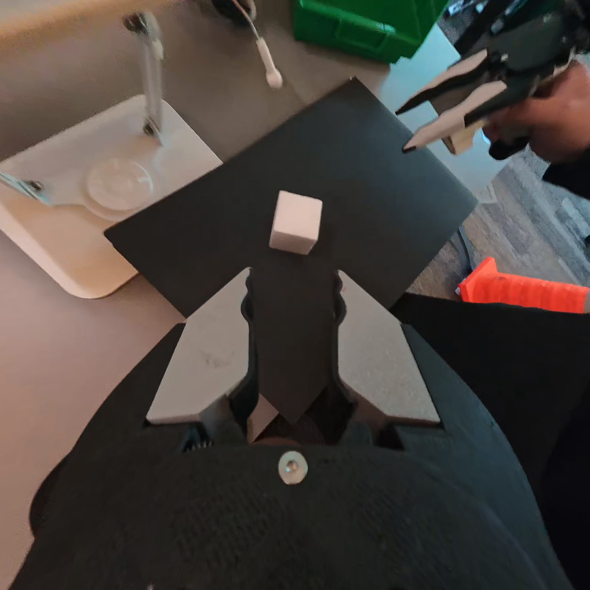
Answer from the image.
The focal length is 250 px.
The spot at pixel (535, 189) is how far from the camera? In m, please.
=> 1.734 metres.
How far away from the viewer does the spot at pixel (257, 99) sit? In m, please.
=> 0.351 metres.
Check whether the distance from the camera to the spot at pixel (141, 337) is below 0.1 metres. Reply YES or NO.
=> NO.
Depth reading at the spot at pixel (247, 29)? In m, please.
=> 0.364 metres.
Not the pixel distance, the real one: how far is the spot at pixel (128, 294) from the spot at pixel (247, 29)? In m, please.
=> 0.417 metres.
